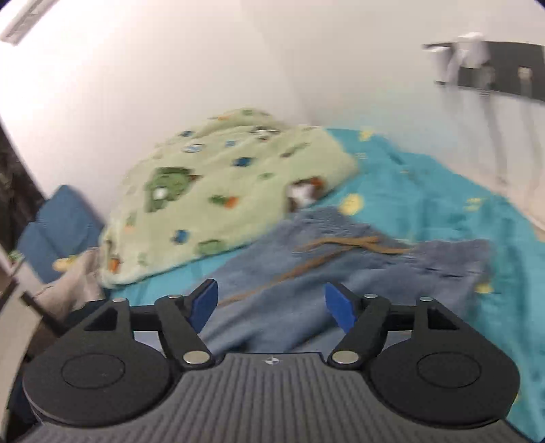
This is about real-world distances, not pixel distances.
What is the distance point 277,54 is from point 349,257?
104.6 cm

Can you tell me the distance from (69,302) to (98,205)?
1.841 ft

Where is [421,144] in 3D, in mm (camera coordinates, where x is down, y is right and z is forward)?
(-191, 361, 522)

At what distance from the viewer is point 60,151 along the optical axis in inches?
38.39

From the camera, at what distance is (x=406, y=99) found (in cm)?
47.2

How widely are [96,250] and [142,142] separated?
0.590 metres

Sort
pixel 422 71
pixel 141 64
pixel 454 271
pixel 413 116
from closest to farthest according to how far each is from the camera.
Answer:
pixel 454 271
pixel 422 71
pixel 413 116
pixel 141 64

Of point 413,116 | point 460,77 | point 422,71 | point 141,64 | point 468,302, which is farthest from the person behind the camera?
point 141,64

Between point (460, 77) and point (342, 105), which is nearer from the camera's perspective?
point (460, 77)

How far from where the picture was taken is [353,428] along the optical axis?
3.5 centimetres

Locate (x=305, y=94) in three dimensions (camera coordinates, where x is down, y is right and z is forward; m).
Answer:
(-0.583, 0.144, 1.042)

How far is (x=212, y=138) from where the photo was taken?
2.851 ft

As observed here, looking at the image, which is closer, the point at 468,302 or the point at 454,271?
the point at 468,302

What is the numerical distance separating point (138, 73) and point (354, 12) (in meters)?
1.019

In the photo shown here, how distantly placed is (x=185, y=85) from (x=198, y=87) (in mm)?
64

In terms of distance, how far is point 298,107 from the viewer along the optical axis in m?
1.198

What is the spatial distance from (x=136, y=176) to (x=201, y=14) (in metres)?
0.842

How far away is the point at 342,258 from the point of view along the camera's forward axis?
1.143 ft

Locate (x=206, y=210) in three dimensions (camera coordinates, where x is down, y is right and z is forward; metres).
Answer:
(-0.033, -0.177, 0.655)

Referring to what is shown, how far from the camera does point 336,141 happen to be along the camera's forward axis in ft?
1.928

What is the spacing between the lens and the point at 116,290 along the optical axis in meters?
0.769

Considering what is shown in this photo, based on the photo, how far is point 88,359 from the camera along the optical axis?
4.5 centimetres
